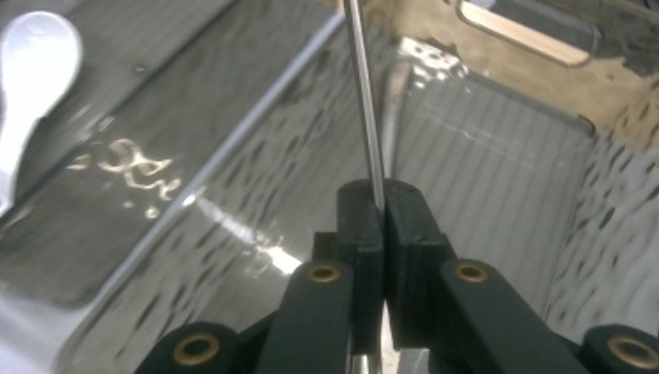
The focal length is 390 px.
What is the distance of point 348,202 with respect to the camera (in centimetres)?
9.2

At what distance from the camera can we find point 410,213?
0.084m

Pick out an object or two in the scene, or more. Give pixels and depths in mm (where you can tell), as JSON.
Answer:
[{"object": "thin metal utensil", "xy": [364, 85]}, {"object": "spoon", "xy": [27, 78], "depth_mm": 216}]

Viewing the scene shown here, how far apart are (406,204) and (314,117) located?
11.7 cm

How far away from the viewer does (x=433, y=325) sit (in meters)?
0.075

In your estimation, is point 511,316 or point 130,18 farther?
point 130,18

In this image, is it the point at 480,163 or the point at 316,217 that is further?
the point at 480,163

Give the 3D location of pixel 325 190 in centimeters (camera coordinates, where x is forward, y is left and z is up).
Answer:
(21.6, 0.2, -0.2)

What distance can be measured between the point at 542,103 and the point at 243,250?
0.707 ft

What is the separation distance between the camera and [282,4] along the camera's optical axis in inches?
8.27

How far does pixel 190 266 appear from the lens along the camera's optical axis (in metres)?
0.149

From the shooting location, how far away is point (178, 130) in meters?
0.180

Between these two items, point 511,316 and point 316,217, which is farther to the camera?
point 316,217

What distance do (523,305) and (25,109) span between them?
0.828ft

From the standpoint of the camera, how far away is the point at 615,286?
0.492 ft

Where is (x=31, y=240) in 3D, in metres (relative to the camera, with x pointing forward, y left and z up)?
(0.190, 0.145, -0.026)

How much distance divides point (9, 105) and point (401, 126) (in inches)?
8.59

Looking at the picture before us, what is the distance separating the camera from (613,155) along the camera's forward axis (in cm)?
20.7
